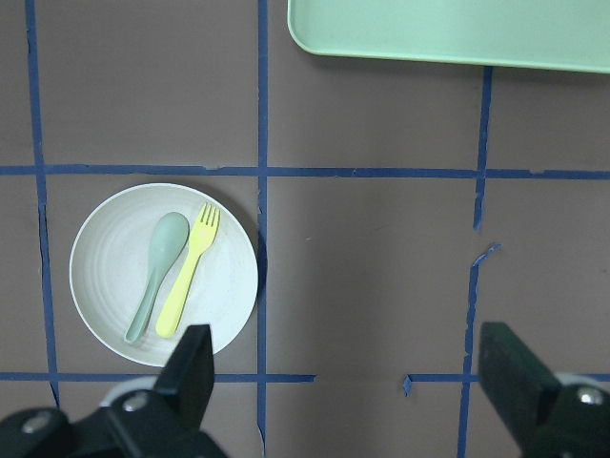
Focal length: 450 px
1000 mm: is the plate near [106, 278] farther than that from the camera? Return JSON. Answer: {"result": false}
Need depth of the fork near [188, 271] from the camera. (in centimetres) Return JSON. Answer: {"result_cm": 48.4}
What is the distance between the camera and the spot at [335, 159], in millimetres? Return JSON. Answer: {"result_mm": 479}
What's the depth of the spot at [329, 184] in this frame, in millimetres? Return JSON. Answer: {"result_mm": 483}
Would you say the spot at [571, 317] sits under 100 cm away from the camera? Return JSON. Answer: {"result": true}
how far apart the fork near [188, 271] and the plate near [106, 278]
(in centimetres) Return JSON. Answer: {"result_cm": 9.4}
